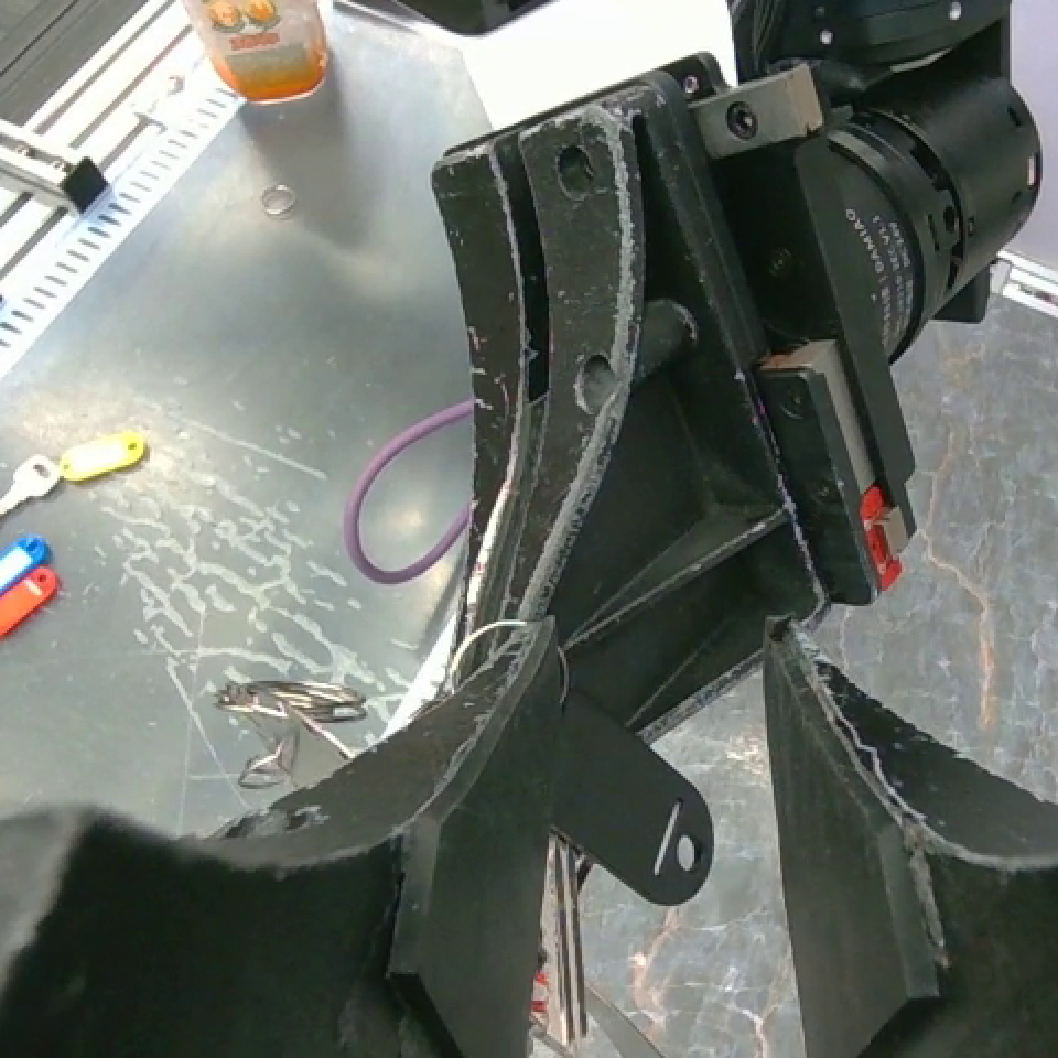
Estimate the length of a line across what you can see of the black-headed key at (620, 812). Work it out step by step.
Physical size ≈ 2.1 cm
Opposite edges: (586, 858), (660, 759)
Size in pixels = sqrt((660 - 586)^2 + (858 - 759)^2) = 124 px
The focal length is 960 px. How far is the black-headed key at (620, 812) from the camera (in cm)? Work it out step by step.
Depth = focal length * physical size / size in pixels = 960 * 2.1 / 124 = 16.3 cm
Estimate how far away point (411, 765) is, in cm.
8.8
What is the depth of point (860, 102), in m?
0.209
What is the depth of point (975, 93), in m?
0.221
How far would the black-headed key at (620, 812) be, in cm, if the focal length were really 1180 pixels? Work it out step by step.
Depth = focal length * physical size / size in pixels = 1180 * 2.1 / 124 = 20.0 cm
